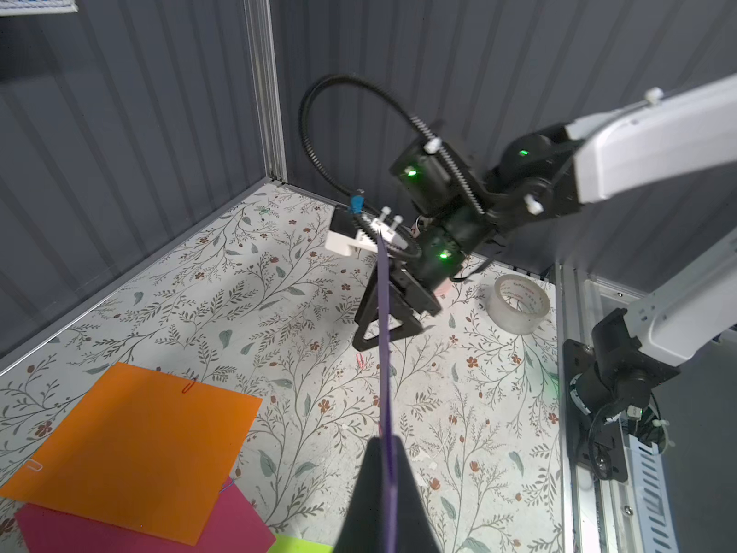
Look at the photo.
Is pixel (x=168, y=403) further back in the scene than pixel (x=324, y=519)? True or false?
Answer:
True.
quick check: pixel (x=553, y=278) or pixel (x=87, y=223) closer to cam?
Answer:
Pixel (x=87, y=223).
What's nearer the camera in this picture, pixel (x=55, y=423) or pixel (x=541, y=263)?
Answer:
Pixel (x=55, y=423).
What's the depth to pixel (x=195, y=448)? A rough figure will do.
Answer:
38cm.
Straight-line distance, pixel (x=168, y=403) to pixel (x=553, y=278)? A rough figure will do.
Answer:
72cm.
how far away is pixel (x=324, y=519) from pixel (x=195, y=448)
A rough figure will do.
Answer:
17cm.
